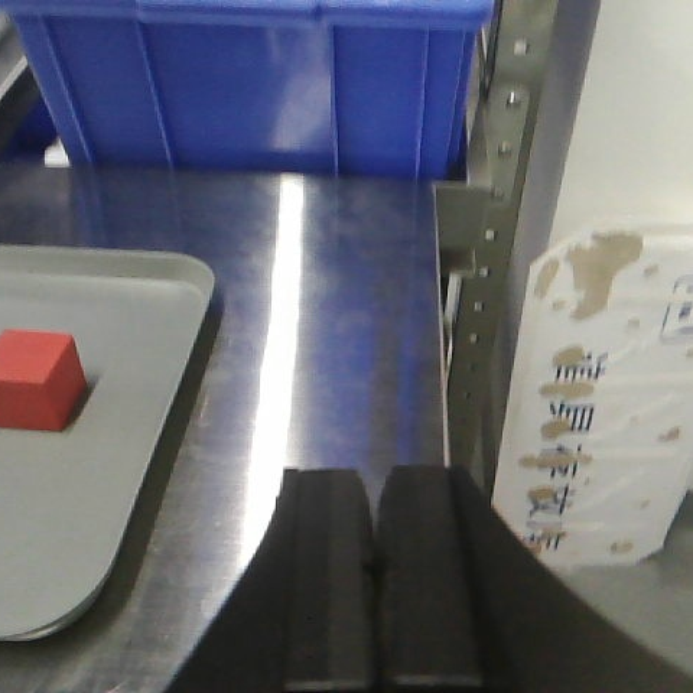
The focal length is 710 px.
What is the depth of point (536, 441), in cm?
102.6
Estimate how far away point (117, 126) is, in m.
0.561
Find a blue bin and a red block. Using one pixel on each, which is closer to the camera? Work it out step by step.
Blue bin: pixel (337, 87), depth ≈ 53.7 cm
Red block: pixel (29, 378), depth ≈ 33.4 cm
Depths: 33.4 < 53.7
Closer to the camera: red block
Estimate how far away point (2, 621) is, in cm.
27.7
